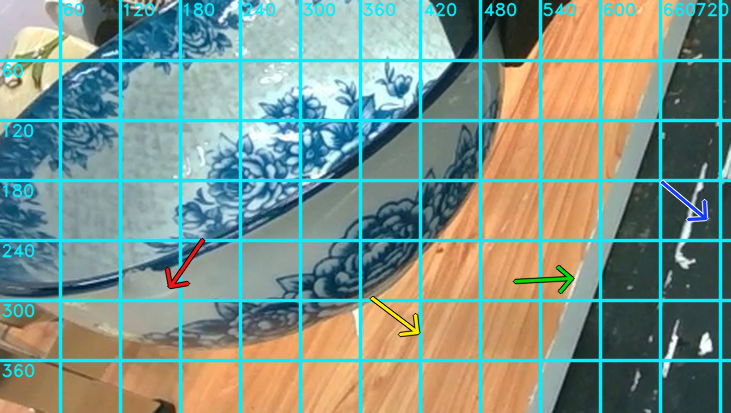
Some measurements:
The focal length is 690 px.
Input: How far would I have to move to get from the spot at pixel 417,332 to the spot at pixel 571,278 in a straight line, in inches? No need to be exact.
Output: 3 inches
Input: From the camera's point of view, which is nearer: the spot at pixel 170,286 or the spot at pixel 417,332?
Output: The spot at pixel 170,286
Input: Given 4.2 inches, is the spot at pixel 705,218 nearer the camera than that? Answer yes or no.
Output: No
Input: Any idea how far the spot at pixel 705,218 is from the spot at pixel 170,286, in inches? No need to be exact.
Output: 8 inches
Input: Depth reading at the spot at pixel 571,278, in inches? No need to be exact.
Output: 11 inches
